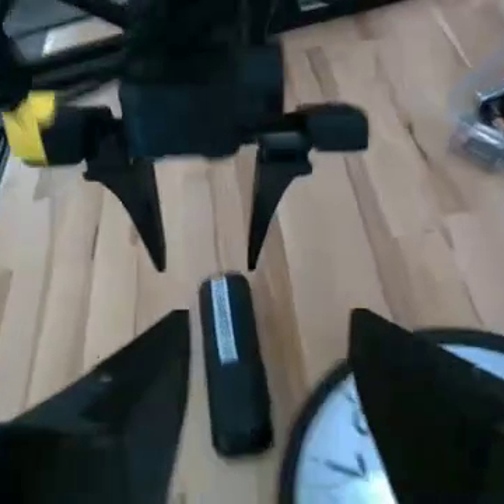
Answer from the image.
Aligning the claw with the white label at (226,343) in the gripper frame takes 0.5 in left and 4.7 in down.
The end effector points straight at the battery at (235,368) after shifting 0.3 in left and 5.1 in down.
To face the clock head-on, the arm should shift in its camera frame down.
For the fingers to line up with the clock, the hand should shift 1.9 in right.
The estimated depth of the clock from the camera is 10.2 in.
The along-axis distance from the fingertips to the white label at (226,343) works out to 7.4 in.
